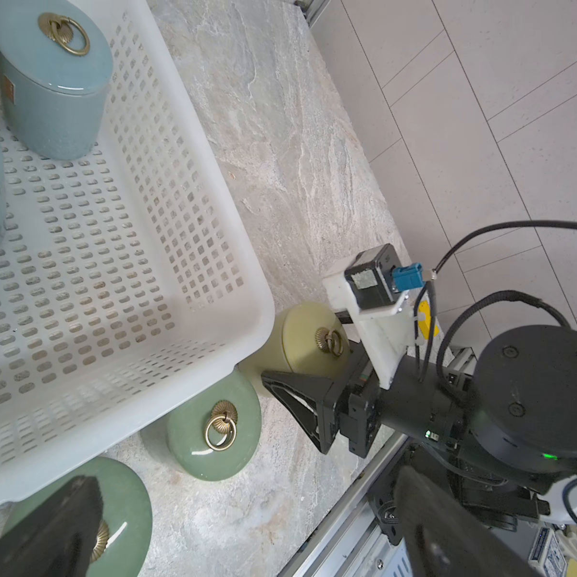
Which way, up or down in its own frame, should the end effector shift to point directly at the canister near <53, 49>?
up

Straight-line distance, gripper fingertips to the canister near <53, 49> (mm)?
292 millimetres

